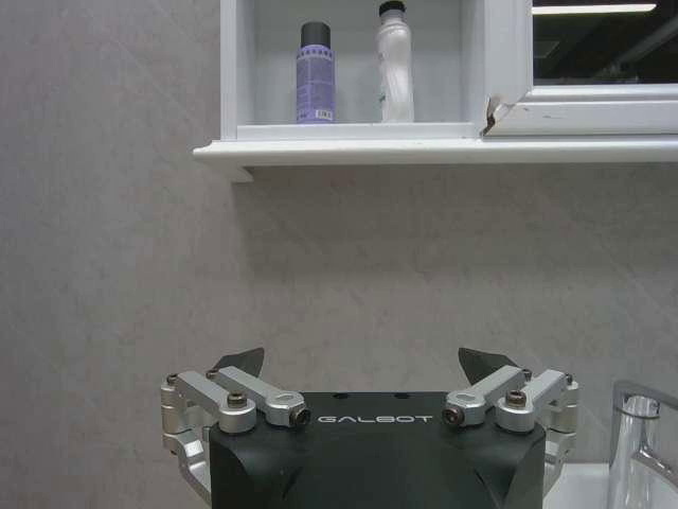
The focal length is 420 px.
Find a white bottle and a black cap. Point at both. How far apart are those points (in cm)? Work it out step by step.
White bottle: at (394, 37), depth ≈ 46.1 cm
Black cap: at (314, 31), depth ≈ 46.1 cm
Difference across the image ≈ 9.0 cm
Depth difference = 46.1 - 46.1 = 0.0 cm
Straight-line distance = sqrt(difference across the image^2 + depth difference^2) = sqrt(9.0^2 + 0.0^2) = 9.0 cm
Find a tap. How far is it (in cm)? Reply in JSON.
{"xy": [637, 463], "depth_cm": 43.8}
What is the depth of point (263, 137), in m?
0.437
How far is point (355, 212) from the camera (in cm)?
53.9
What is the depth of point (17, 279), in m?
0.557
